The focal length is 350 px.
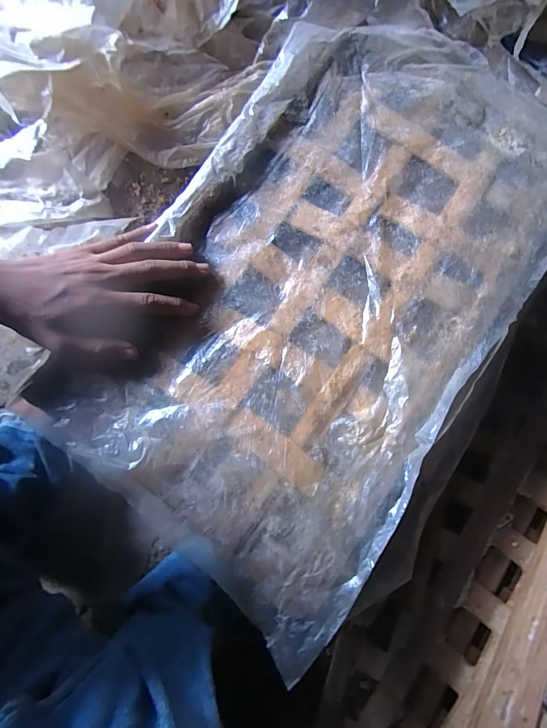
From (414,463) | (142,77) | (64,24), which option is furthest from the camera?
(142,77)

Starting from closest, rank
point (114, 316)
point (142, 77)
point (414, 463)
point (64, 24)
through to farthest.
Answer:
point (414, 463)
point (114, 316)
point (64, 24)
point (142, 77)

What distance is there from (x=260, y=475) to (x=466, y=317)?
0.828 feet

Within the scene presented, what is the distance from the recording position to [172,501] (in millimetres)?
342

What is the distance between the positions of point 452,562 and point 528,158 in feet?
1.553

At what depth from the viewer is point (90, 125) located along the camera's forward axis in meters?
0.587

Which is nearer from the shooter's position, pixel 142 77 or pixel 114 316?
pixel 114 316

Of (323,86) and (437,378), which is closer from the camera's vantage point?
(437,378)

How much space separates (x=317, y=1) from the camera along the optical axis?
350 mm

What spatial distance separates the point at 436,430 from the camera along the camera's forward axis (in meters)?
0.303

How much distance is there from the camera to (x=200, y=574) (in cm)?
47.4

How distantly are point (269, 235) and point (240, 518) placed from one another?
0.277 meters

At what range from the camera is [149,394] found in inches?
13.91

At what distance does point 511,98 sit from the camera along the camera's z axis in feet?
1.129

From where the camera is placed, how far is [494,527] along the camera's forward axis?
15.47 inches

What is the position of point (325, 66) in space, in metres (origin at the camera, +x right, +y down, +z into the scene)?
(0.062, -0.337, 0.357)

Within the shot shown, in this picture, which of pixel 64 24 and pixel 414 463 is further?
pixel 64 24

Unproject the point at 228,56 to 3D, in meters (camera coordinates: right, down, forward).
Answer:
(-0.075, -0.568, 0.605)

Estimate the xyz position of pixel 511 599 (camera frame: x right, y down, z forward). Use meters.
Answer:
(0.269, 0.258, 0.375)

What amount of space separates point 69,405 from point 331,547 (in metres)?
0.273

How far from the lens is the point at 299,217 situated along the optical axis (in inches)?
14.22

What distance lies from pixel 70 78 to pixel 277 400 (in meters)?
0.595

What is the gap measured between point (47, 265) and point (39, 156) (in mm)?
379
